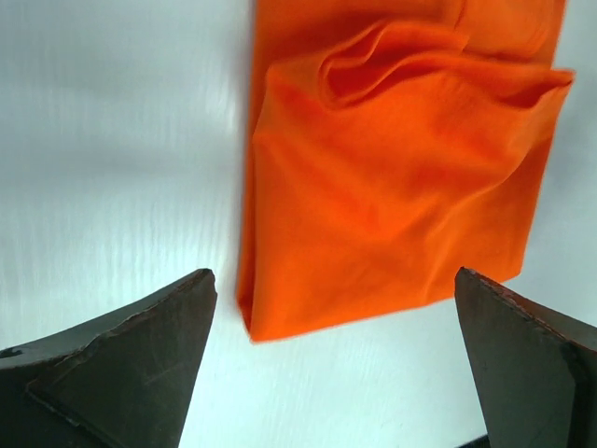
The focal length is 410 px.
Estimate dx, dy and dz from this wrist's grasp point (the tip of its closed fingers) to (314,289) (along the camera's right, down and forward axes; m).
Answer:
(-0.003, 0.018, 0.096)

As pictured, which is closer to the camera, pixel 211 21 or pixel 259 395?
pixel 211 21

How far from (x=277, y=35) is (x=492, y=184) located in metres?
0.170

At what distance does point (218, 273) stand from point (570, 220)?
0.348 metres

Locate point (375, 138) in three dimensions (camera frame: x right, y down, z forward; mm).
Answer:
(42, -47, 222)

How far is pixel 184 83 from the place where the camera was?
0.609ft

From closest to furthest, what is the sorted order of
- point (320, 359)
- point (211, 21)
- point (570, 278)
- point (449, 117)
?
point (211, 21), point (449, 117), point (320, 359), point (570, 278)

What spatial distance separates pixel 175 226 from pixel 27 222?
59 millimetres

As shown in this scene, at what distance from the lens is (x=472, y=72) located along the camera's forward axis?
9.00 inches

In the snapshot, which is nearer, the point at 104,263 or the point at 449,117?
the point at 104,263

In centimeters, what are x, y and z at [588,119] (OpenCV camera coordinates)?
(25.7, -9.3, 33.4)

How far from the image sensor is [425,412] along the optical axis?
0.368m

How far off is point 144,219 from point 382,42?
5.81 inches

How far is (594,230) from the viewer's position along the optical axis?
1.330 feet

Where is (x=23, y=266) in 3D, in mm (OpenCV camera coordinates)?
(-117, 18, 183)

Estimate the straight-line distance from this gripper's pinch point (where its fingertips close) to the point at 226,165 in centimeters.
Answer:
9.1

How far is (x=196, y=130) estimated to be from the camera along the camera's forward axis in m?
0.195

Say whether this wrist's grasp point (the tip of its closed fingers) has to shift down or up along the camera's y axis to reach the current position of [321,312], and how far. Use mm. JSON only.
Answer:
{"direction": "down", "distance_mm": 34}

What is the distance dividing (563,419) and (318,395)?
0.797 ft

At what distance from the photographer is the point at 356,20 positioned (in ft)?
0.663

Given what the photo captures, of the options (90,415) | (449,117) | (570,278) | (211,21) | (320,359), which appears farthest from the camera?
(570,278)

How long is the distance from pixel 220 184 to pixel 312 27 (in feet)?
0.292

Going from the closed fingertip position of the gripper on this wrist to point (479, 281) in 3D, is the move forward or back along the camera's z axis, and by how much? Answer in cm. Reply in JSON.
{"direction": "back", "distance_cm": 2.7}

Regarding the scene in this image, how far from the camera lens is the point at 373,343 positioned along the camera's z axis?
30.3 cm

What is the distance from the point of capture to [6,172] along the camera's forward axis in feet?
0.556

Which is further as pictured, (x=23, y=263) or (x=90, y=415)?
(x=23, y=263)

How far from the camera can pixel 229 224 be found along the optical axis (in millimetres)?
218
